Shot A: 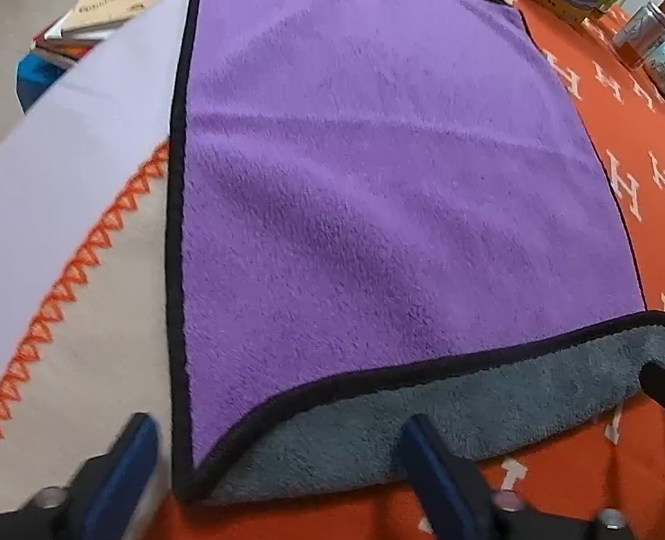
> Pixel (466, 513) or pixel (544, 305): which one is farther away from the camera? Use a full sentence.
Checking pixel (466, 513) against pixel (544, 305), the farther from the camera turns out to be pixel (544, 305).
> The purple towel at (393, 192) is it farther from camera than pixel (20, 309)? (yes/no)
Yes.
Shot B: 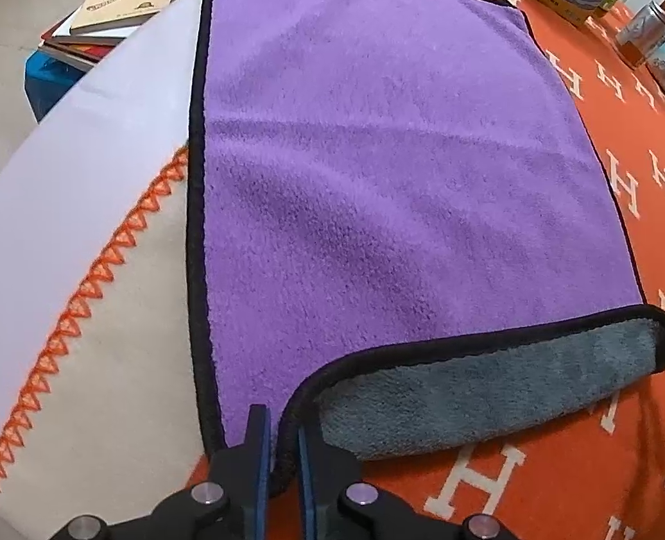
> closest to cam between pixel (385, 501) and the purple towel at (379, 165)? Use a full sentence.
Measured from the camera, the closer of pixel (385, 501) and the purple towel at (379, 165) is pixel (385, 501).
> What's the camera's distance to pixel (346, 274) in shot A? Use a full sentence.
From the lens, pixel (346, 274) in shot A is about 6.1 inches away.
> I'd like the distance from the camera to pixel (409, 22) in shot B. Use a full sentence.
The camera's distance to pixel (409, 22) in shot B comes out to 9.6 inches.
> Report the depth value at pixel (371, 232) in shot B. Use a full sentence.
The camera's distance to pixel (371, 232) in shot B comes out to 6.9 inches.
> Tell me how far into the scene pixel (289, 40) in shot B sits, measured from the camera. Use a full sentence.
Pixel (289, 40) in shot B appears at a camera distance of 8.2 inches.
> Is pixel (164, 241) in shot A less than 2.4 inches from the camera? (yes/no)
No.
